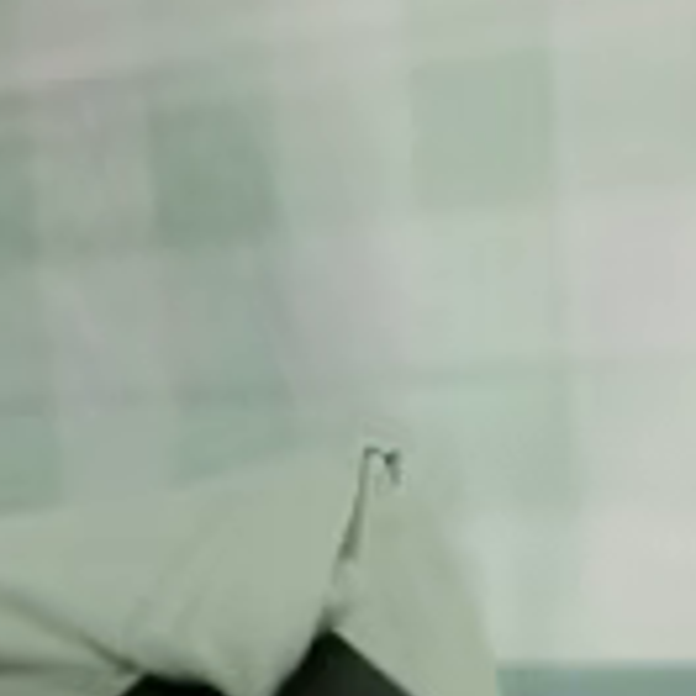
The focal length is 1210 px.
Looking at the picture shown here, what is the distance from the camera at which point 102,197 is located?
0.359 metres

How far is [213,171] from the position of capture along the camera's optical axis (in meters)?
0.353

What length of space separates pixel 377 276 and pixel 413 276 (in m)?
0.010

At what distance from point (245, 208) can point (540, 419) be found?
103 millimetres

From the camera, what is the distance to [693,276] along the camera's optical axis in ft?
1.062

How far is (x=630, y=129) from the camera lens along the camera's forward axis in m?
0.328

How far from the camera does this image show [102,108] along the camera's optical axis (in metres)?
0.359

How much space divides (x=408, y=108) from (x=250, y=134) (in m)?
0.046

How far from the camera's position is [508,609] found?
33.5cm

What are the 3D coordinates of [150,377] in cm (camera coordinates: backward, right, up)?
(-35.7, -5.9, -0.9)

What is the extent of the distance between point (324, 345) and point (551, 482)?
7.3cm

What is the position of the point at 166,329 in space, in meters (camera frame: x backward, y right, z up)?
(-0.356, -0.054, 0.006)

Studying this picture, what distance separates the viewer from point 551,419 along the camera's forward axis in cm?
33.2

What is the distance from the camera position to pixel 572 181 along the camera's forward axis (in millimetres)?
330

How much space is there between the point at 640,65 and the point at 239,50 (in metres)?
0.111

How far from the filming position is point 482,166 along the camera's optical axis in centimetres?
33.6

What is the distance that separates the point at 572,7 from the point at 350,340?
0.107m

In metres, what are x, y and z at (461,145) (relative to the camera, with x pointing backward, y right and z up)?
(-0.337, 0.031, 0.055)
